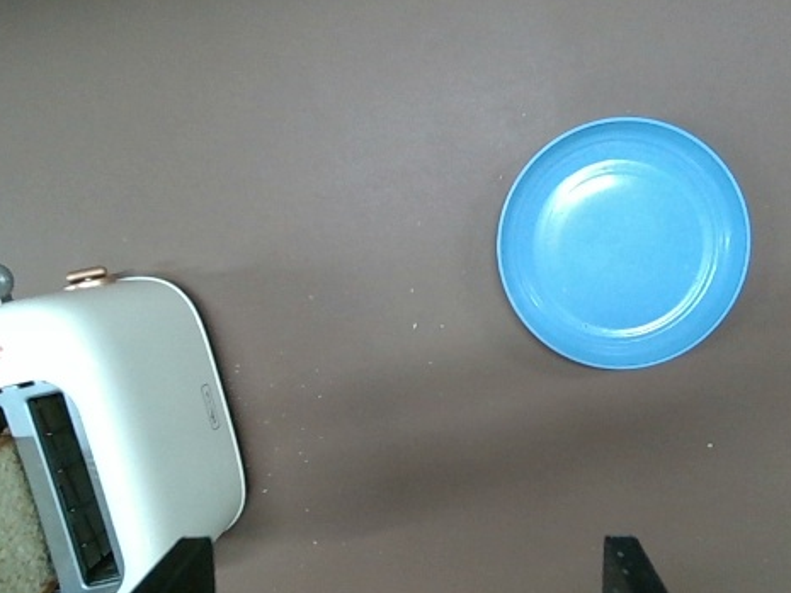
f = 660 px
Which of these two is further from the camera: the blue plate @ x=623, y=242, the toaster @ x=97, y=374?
The blue plate

